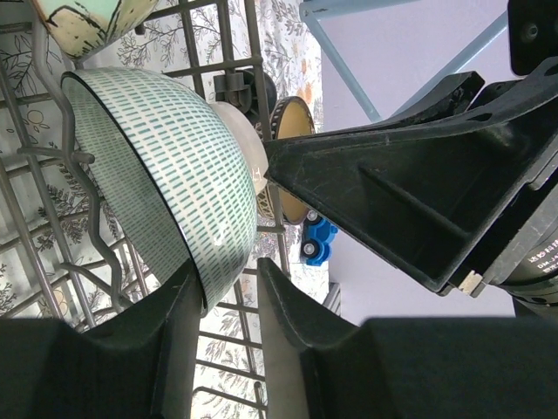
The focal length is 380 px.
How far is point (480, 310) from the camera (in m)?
0.670
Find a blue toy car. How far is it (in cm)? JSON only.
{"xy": [320, 230], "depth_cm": 53.9}
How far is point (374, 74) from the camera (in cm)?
61.5
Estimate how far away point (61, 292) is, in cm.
19.3
